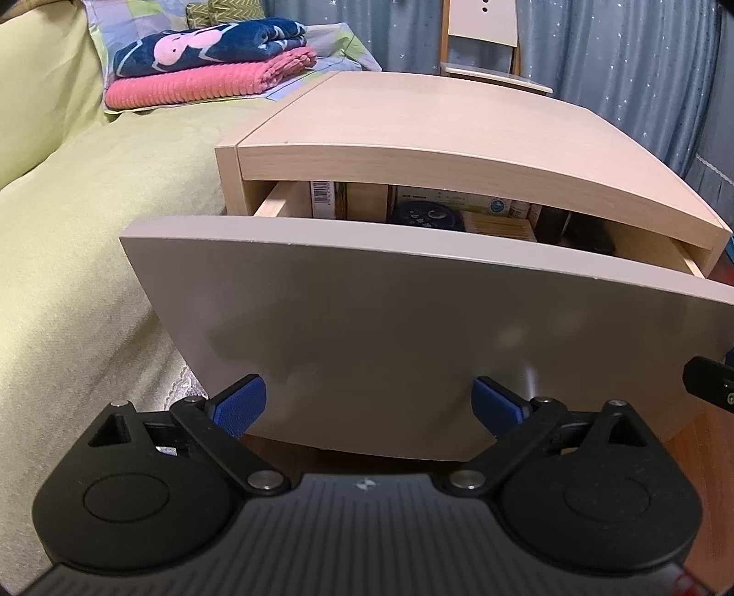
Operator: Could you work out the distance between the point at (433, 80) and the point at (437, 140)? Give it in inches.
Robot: about 10.4 inches
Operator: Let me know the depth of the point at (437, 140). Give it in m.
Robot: about 0.184 metres
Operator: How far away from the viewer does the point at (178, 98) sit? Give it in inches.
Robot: about 24.0 inches
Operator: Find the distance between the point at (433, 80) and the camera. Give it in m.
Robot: about 0.367 metres
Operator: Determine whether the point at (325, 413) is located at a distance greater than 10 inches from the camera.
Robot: no
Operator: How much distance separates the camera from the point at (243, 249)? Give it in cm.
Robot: about 10.7 centimetres
